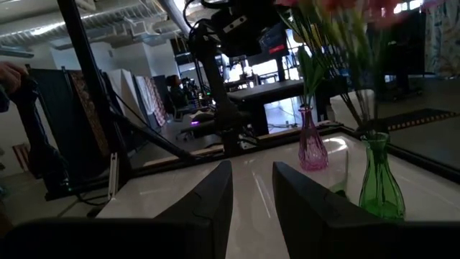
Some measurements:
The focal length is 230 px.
how far left or right do the fingers have to go to be in line with the green vase at pixel <381, 198>
Roughly is fine.
Answer:
208 millimeters to the right.
In the gripper's frame of reference, is the green vase at pixel <381, 198> up or down from the jaws' axis, and how much? Roughly is fine.
Answer:
154 millimeters down.
Robot self-check: advance 80 millimeters in gripper direction; still short of the green vase at pixel <381, 198>?
Answer:
Yes.
